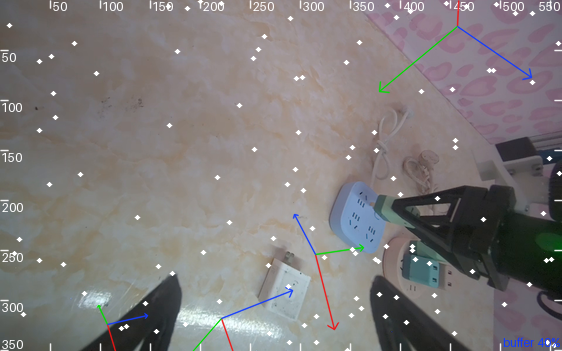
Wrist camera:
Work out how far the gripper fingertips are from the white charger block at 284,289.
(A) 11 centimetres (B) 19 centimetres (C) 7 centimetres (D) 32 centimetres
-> B
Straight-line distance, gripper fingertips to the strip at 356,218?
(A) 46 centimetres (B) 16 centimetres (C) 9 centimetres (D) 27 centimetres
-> D
